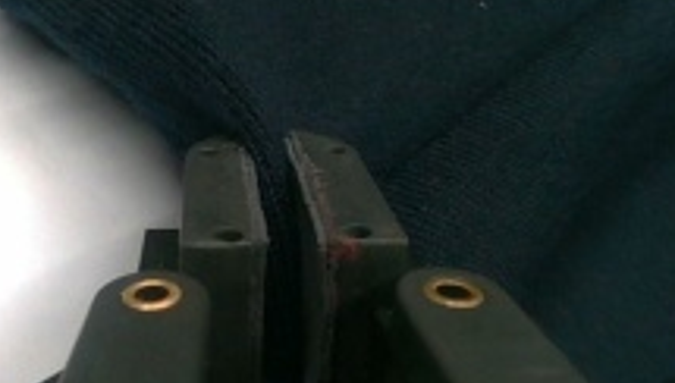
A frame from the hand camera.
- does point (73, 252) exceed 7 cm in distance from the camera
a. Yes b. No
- a
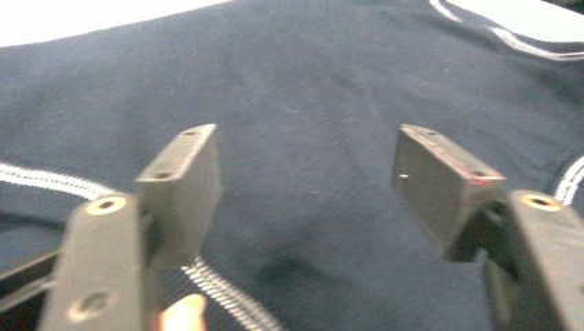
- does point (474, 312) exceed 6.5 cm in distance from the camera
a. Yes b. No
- a
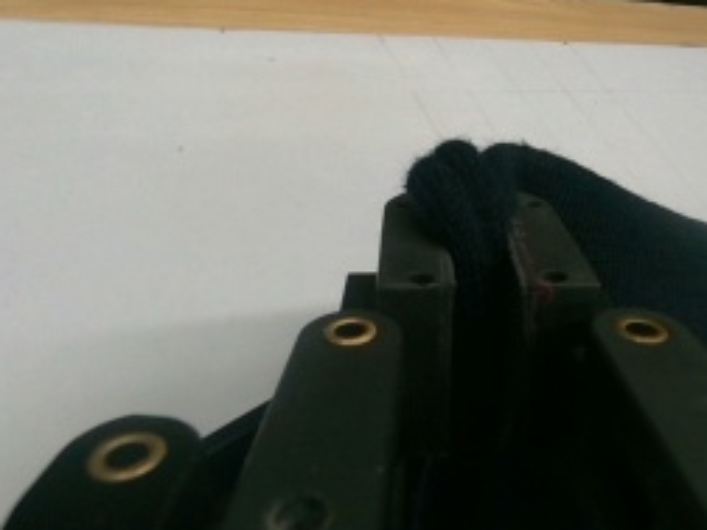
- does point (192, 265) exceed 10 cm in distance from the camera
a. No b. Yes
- b
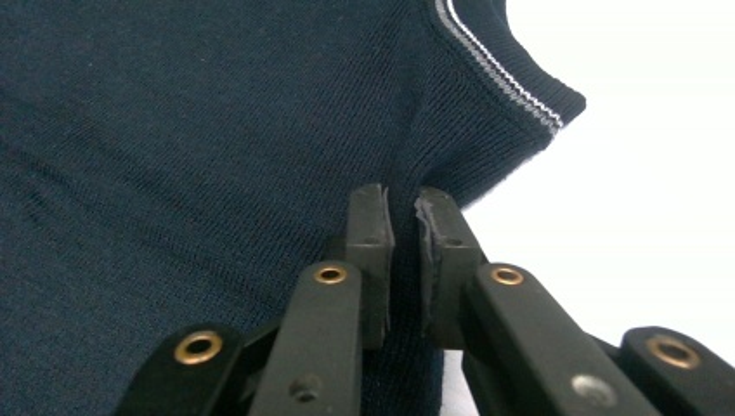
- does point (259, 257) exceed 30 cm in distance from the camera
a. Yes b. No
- b
